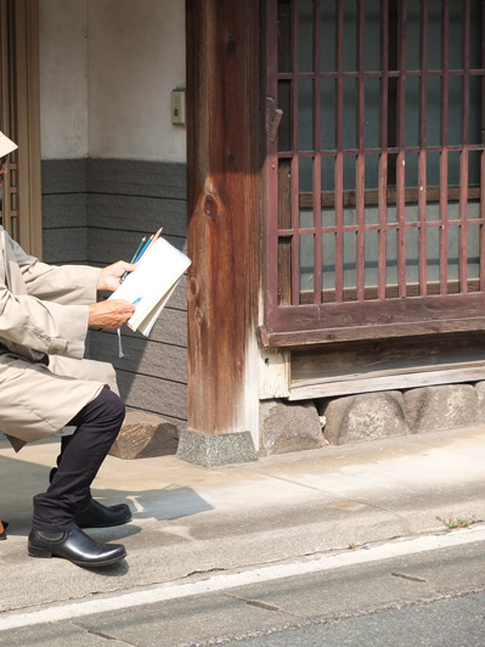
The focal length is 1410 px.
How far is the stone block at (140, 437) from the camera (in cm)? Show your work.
Opposite edges: (110, 449), (177, 449)
True size ≈ 34.7 cm
Apparent size = 177 − 110 = 67 px
Distance = focal length × true size / apparent size = 1410 × 34.7 / 67 = 730.3 cm
